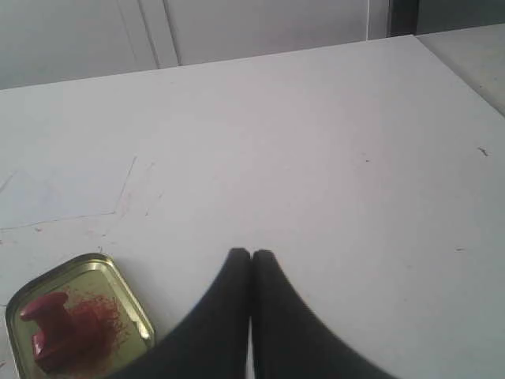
Estimate the left/right move needed to align the gripper with the lid @ <126, 296>. Answer in millimeters. A rough figure will do. Reply in plain English.
Taken left-right from the claw, the lid @ <126, 296> is located 97 millimeters to the left.
Give me the side offset to the stamp @ <50, 332>, measured from the fingertips. Answer in millimeters. A rough figure will do. Reply in plain English.
The left-right offset of the stamp @ <50, 332> with respect to the end effector is 134 millimeters to the left.
Does the hand have to go higher or lower in its camera image to point at the lid @ <126, 296>? Reply in plain English.
For the jaws to point directly at the lid @ <126, 296>, the camera frame direction is down.
